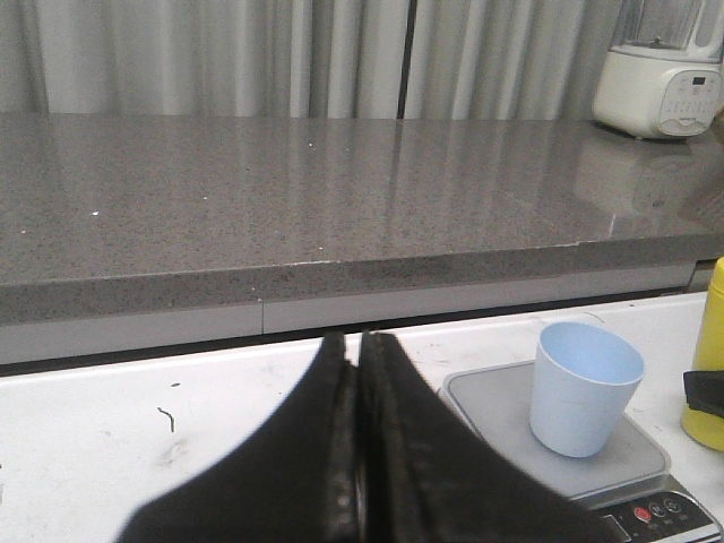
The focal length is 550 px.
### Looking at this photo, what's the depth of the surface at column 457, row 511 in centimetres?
6.0 cm

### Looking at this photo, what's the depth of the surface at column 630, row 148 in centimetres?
111.7 cm

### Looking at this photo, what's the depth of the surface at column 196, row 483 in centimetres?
6.5 cm

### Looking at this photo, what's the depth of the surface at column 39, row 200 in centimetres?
65.5 cm

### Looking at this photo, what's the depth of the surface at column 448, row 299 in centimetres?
65.2 cm

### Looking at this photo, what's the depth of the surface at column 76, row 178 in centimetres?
73.0 cm

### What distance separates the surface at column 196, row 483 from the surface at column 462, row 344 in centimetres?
57.6 cm

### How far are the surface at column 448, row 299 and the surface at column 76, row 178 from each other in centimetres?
50.5 cm

